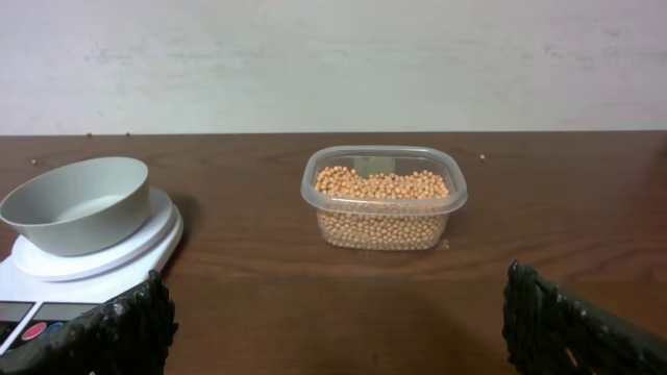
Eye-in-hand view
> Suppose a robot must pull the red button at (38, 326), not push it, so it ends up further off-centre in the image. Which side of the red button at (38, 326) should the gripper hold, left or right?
left
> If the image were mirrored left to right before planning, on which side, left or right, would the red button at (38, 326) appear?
right
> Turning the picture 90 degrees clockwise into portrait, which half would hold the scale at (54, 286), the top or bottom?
top
